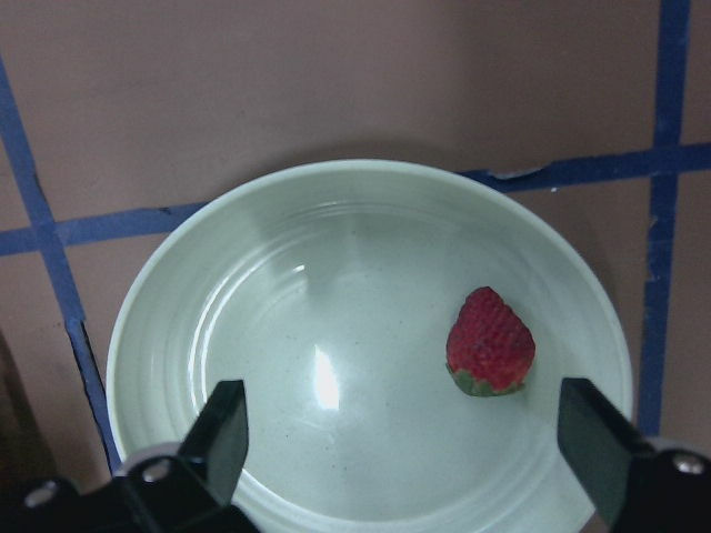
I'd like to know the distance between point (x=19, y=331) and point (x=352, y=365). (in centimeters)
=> around 14.1 cm
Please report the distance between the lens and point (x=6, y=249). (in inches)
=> around 8.1 in
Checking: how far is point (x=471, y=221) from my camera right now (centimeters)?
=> around 17.9 cm
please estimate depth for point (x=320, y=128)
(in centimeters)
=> around 18.7 cm
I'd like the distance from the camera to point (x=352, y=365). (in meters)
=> around 0.211 m
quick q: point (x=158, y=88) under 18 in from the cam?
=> yes
